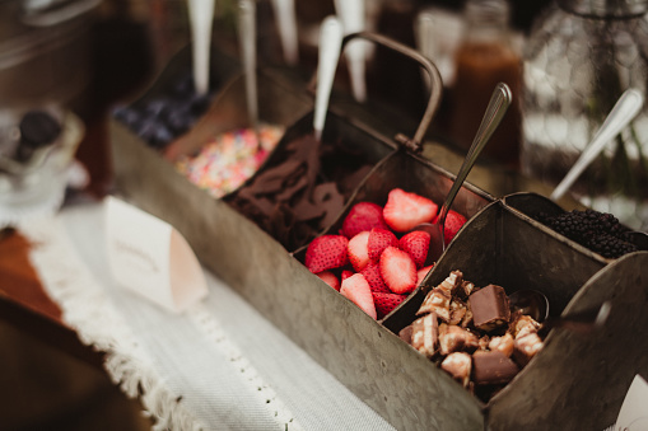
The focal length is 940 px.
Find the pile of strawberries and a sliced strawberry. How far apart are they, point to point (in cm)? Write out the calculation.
Pile of strawberries: pixel (380, 251), depth: about 61.3 cm
Sliced strawberry: pixel (408, 210), depth: about 63.3 cm
Difference across the image: about 3.3 cm
Depth difference = 63.3 - 61.3 = 2.0 cm
Total distance = sqrt(difference across the image^2 + depth difference^2) = sqrt(3.3^2 + 2.0^2) = 3.9 cm
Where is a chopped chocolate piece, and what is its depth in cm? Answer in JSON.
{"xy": [489, 308], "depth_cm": 55.6}
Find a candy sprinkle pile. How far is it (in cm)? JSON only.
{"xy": [229, 159], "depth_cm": 77.6}
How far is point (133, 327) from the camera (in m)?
0.694
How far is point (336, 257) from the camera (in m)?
0.619
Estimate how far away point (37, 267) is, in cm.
75.9
